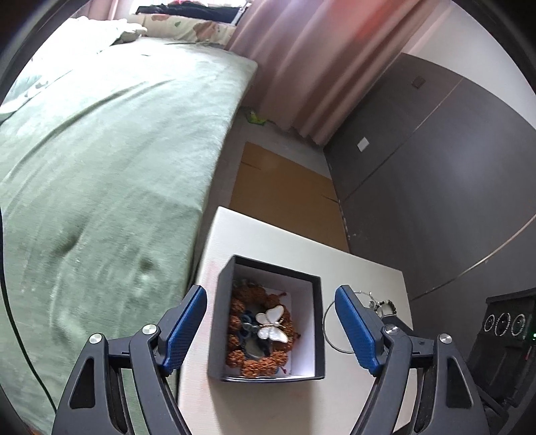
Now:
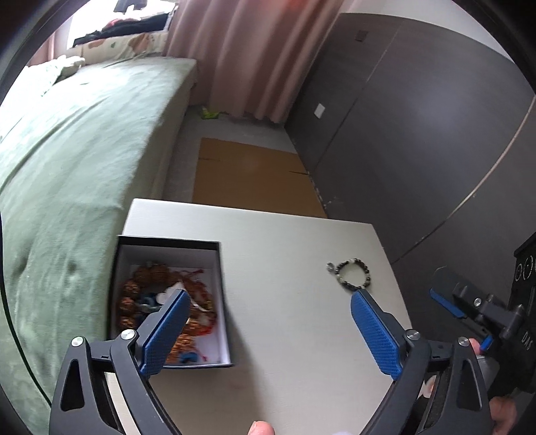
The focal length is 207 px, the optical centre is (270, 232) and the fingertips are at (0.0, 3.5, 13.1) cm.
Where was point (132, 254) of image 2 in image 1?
[236, 272]
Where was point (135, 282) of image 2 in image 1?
[241, 301]
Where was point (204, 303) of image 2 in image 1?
[287, 324]
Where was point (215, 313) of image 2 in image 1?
[298, 333]
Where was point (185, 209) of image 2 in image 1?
[258, 227]
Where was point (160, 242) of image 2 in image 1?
[265, 266]
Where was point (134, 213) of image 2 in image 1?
[219, 223]
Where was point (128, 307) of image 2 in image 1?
[236, 326]
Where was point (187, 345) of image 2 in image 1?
[284, 361]
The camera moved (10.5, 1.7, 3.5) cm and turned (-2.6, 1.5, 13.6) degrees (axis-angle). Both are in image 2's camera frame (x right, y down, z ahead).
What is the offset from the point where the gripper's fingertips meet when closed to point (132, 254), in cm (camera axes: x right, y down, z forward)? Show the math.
Same point in image 1: (236, 272)
Lens distortion: too large to triangulate
Depth ≈ 16.9 cm
Right of the camera ≈ -13.5 cm
Down from the camera ≈ 2.1 cm
From the fingertips = (right, down, depth) - fingertips = (-13.5, 2.1, 16.9) - (0.0, 3.5, 13.1) = (-13.5, -1.4, 3.8) cm
Would closing now pinch that exact spot? no
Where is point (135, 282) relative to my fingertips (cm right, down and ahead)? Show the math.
Same point in image 1: (241, 301)
Lens distortion: too large to triangulate
Depth ≈ 15.6 cm
Right of the camera ≈ -12.3 cm
Down from the camera ≈ 4.5 cm
From the fingertips = (right, down, depth) - fingertips = (-12.3, 4.5, 15.6) - (0.0, 3.5, 13.1) = (-12.3, 1.0, 2.5) cm
Would closing now pinch that exact spot? no
